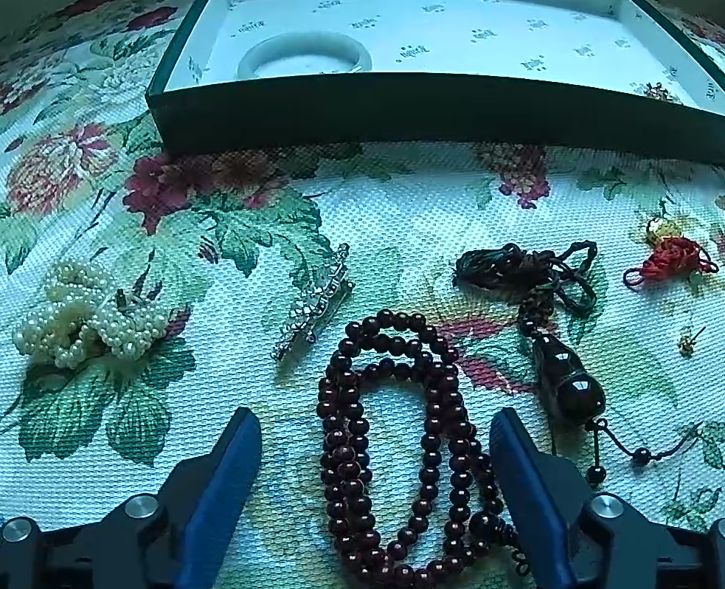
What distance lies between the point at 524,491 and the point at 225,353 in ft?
0.318

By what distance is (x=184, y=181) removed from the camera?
0.180 metres

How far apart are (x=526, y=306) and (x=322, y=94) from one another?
4.34 inches

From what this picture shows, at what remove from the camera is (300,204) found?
0.565 feet

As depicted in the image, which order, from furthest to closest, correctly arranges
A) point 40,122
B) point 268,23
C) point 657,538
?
point 268,23 > point 40,122 > point 657,538

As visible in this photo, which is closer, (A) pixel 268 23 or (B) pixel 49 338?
(B) pixel 49 338

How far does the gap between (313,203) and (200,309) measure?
0.194 ft

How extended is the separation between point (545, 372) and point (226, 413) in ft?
0.316

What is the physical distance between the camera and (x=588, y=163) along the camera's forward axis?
192 millimetres

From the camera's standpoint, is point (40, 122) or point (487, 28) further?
point (487, 28)

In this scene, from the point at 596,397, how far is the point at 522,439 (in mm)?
38

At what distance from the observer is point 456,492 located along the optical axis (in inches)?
4.54

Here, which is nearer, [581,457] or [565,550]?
[565,550]

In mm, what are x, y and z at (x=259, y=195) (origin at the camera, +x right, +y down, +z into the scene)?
(-41, -39, 174)

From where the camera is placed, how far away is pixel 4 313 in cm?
14.4

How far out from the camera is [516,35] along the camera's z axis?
26.0cm

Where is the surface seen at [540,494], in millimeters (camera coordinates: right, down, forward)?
(35, 39, 78)

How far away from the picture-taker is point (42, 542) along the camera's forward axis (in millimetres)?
61

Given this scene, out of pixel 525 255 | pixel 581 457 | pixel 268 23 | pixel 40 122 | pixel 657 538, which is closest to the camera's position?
pixel 657 538

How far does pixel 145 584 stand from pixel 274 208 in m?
0.140

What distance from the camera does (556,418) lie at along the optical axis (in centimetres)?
12.2

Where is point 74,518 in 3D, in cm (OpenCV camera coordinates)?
(-9.0, 6.8, 10.7)

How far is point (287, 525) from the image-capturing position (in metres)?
0.112
